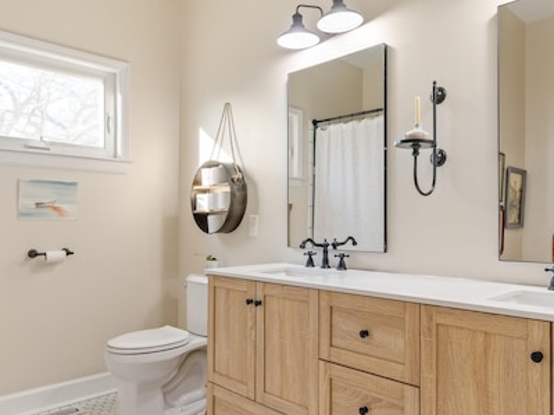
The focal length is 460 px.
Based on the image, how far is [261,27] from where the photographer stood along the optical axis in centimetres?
291

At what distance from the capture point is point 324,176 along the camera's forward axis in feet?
8.16

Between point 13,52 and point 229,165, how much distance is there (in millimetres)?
1474

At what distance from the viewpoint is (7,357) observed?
2.88m

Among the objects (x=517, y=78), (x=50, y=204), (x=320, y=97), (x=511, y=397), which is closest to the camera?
(x=511, y=397)

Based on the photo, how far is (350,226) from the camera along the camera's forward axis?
232 centimetres

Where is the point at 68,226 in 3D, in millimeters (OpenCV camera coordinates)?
(-1333, 132, 3133)

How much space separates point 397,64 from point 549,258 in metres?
1.10

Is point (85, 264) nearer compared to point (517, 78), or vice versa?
point (517, 78)

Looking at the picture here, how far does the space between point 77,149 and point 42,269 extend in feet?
2.66

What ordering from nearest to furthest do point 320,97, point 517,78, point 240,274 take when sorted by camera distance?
point 517,78
point 240,274
point 320,97

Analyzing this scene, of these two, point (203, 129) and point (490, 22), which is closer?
point (490, 22)

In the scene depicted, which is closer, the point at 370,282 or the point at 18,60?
the point at 370,282

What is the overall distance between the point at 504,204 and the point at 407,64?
801mm

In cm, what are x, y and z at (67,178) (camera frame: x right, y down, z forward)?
(-134, -18, 314)

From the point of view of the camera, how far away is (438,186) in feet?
6.39

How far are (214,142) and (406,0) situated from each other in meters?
1.62

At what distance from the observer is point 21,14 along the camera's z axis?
9.88ft

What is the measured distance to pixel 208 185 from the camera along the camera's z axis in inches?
124

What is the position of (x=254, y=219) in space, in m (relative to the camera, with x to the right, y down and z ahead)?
(-0.13, 0.08, 2.89)

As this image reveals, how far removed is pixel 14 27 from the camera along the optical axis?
2983mm

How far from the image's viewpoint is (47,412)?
9.56 feet

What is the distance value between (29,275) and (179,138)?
140 centimetres
